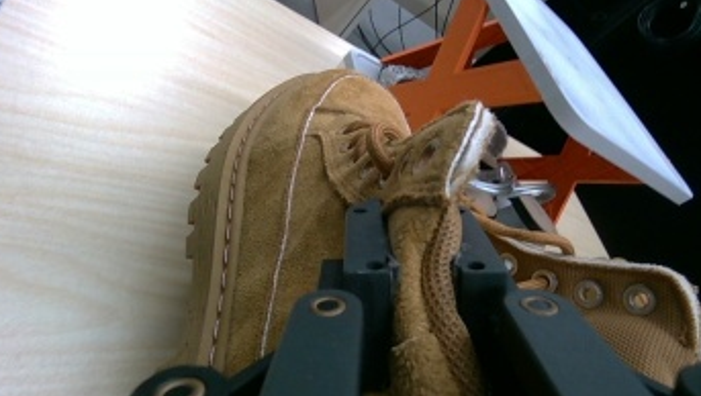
**Question:** Point (133,188) vs point (663,231), which is nearer the lens?
**Answer:** Point (133,188)

**Question:** From this vantage point, how far off is point (15,66)?
**Answer:** About 25.0 centimetres

**Question:** Between point (663,231) and point (567,119), how far is it?
**Answer:** About 115.0 centimetres

**Question:** Is point (76,235) out past 11 centimetres from the camera? Reply YES or NO.
**Answer:** YES

**Question:** What is the true 3D distance from point (15,66) to point (133,188)?
**Answer:** About 9.1 centimetres

**Question:** distance point (268,37) and point (76,235)
**Answer:** About 27.7 centimetres

**Question:** At what distance from the camera does point (268,37) appear?
**Answer:** About 43.0 centimetres

